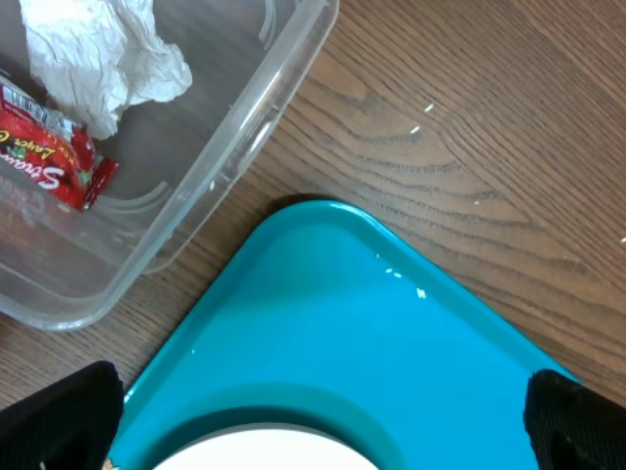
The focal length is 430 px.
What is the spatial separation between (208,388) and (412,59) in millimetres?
226

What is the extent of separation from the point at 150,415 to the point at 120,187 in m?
0.135

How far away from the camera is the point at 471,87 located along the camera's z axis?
246 mm

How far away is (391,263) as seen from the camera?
254 mm

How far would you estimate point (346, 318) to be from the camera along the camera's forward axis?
0.847 ft

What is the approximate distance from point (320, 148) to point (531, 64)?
0.446 feet

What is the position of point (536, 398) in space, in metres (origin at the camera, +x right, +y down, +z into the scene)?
(0.049, 0.036, 0.090)

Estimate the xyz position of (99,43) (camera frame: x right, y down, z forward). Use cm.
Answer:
(-8.9, -8.0, 17.8)

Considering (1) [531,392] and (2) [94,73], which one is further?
(2) [94,73]

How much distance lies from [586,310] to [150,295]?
27.9cm

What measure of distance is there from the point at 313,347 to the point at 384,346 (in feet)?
0.148

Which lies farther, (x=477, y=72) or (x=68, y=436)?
(x=477, y=72)

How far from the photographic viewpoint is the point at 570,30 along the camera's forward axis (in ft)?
0.809

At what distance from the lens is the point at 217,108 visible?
229 millimetres

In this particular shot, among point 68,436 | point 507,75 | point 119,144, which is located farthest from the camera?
point 507,75

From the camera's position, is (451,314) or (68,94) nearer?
(68,94)

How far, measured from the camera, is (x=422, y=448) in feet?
0.917

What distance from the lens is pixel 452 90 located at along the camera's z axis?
0.245 meters

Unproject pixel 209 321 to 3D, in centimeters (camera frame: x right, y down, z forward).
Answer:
(-6.0, 5.0, 24.9)

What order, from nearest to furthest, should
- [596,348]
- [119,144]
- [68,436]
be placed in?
1. [68,436]
2. [119,144]
3. [596,348]

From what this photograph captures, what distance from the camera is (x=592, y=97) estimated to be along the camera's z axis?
0.255 metres

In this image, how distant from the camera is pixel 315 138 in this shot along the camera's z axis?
0.240 m

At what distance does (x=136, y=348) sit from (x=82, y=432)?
7.01 inches
